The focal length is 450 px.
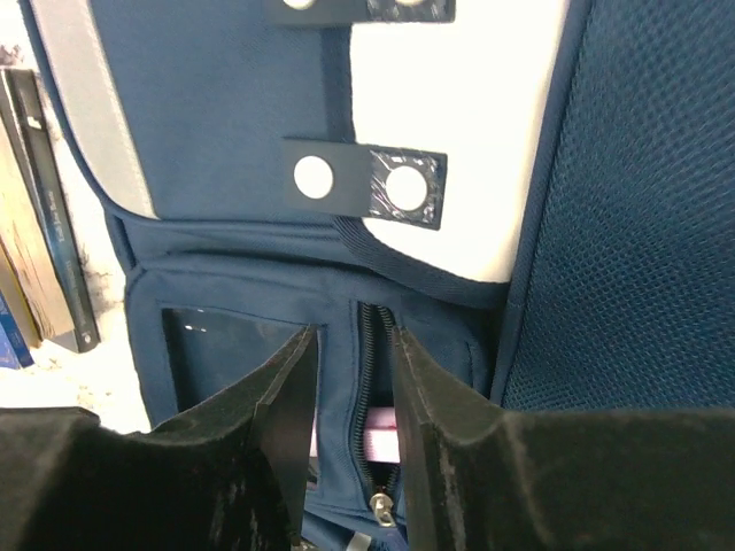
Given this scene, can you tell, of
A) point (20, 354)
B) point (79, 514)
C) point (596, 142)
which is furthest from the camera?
point (20, 354)

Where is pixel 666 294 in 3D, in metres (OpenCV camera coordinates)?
(0.080, 0.004, 0.121)

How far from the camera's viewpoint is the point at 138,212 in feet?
0.63

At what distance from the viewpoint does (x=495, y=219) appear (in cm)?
13.5

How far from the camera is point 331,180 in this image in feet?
0.50

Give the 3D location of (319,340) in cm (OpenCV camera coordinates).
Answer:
(-2.0, 2.4, 17.9)

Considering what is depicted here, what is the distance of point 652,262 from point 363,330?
0.10m

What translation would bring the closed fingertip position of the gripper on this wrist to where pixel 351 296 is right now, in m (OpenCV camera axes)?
(-0.001, -0.013, 0.021)

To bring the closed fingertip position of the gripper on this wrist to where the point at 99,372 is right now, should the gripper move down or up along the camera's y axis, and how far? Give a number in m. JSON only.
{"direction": "down", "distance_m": 0.067}

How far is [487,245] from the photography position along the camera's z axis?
139 mm

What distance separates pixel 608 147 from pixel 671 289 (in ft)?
0.14

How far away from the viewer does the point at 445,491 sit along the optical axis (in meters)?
0.05

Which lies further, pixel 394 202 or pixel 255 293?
pixel 255 293

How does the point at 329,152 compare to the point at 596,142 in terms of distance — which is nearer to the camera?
the point at 596,142

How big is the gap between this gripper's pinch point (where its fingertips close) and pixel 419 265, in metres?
0.03

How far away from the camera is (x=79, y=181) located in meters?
0.33

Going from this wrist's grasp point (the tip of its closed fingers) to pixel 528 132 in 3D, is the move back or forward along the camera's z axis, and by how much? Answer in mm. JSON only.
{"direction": "back", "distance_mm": 26}

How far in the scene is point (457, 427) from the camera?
0.07 metres

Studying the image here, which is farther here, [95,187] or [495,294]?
[95,187]

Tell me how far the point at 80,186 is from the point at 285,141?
252 millimetres

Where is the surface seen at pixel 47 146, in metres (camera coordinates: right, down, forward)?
(-0.233, -0.096, 0.320)

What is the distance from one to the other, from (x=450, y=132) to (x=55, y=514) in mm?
125

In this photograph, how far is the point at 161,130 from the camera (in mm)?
177

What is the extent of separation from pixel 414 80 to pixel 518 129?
34mm

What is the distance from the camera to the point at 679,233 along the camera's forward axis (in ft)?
0.38

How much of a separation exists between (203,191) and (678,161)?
0.516ft

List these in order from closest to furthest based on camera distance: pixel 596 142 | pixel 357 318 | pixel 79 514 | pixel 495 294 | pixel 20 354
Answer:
pixel 79 514
pixel 596 142
pixel 495 294
pixel 357 318
pixel 20 354
